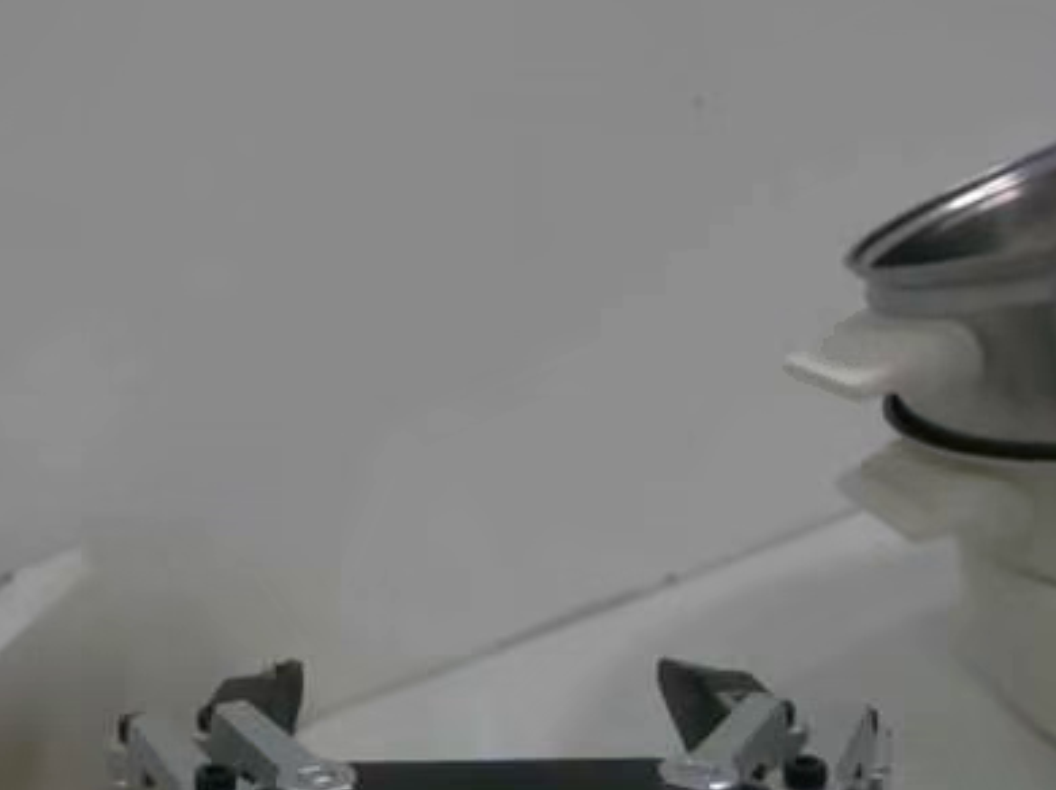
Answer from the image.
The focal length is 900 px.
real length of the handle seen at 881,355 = 7.4 centimeters
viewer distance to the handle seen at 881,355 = 32.1 centimeters
